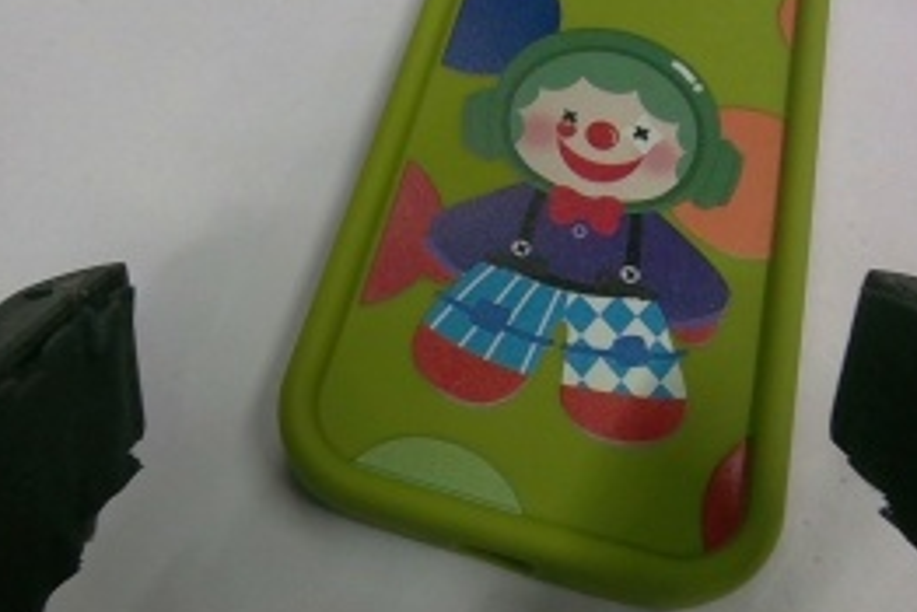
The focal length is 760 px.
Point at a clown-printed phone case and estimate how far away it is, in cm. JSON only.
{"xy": [544, 382], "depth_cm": 11.6}
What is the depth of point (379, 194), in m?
0.13
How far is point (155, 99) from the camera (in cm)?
15.1
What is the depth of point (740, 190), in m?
0.13
